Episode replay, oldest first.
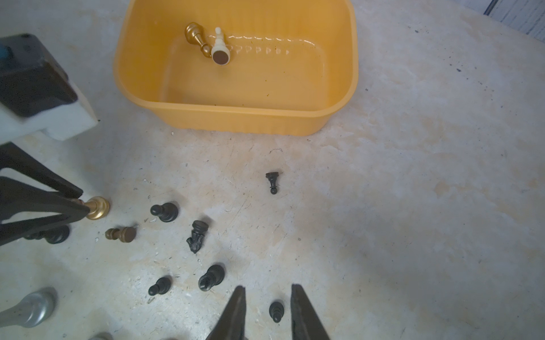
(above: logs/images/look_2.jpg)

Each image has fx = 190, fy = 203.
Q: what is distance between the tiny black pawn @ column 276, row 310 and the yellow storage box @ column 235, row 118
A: around 18.6 centimetres
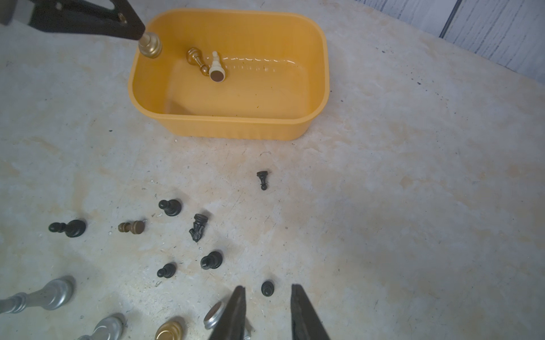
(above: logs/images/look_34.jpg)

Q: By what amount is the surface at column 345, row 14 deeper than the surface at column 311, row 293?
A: around 12.0 centimetres
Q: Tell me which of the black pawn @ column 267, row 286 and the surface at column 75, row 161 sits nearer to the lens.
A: the black pawn @ column 267, row 286
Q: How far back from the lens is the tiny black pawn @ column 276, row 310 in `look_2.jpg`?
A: around 19.2 centimetres
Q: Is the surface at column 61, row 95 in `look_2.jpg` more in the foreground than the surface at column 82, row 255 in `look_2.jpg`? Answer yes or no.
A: yes
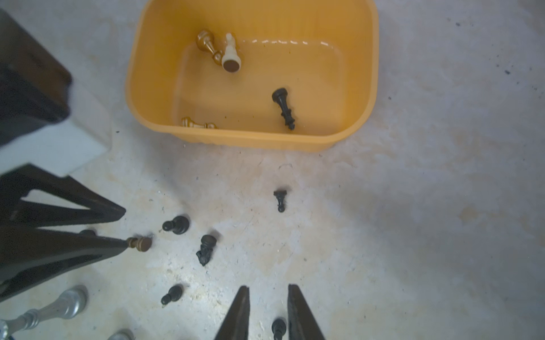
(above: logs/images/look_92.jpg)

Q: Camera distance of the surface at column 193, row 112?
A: around 25.1 centimetres
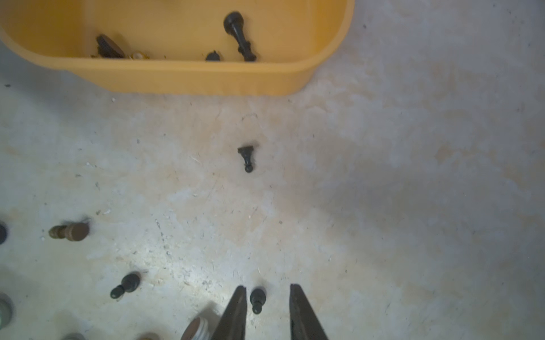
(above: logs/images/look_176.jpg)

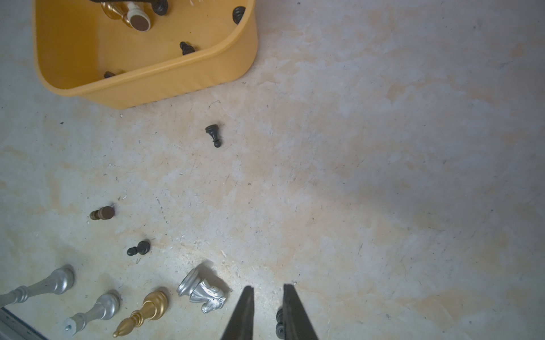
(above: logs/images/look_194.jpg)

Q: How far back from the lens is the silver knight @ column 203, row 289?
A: around 20.7 centimetres
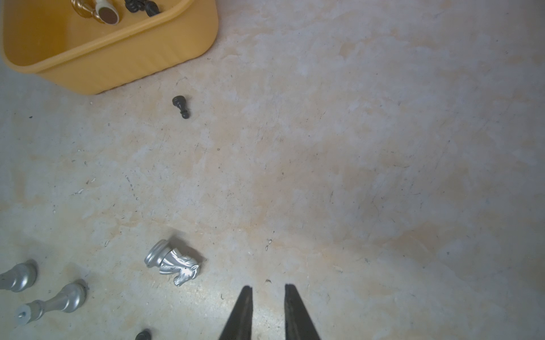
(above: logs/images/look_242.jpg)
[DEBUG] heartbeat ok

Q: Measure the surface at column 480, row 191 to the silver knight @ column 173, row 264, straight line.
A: around 30.2 centimetres
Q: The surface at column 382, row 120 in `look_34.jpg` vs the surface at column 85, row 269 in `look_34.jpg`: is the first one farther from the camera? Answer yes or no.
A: yes
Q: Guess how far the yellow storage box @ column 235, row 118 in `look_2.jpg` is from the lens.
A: around 19.4 centimetres
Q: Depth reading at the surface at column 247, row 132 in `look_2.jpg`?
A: around 22.9 centimetres
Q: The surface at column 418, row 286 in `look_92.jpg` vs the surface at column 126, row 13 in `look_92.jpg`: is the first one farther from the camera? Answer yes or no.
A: no
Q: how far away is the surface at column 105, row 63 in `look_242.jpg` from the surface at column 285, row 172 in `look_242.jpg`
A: around 23.0 centimetres
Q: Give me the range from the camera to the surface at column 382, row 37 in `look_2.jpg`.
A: around 27.7 centimetres
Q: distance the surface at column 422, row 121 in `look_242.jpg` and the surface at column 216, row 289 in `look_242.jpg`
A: around 26.5 centimetres
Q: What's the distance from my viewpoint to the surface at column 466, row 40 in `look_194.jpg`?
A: around 19.2 centimetres
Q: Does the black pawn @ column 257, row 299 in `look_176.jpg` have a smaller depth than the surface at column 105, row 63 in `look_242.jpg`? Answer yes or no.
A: yes
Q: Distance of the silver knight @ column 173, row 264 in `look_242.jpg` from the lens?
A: around 19.4 centimetres
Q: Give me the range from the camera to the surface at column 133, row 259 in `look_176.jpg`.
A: around 18.6 centimetres
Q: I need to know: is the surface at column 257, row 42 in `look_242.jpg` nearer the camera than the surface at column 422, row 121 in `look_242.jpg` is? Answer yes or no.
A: no
